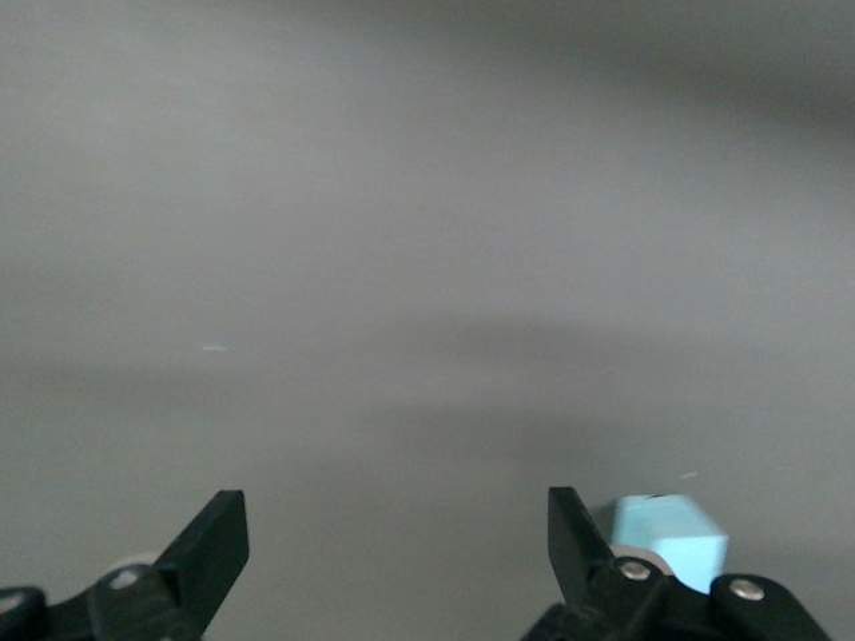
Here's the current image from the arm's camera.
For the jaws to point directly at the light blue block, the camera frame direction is down.
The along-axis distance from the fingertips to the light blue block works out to 25.6 centimetres.
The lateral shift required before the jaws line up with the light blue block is 20.9 centimetres right.
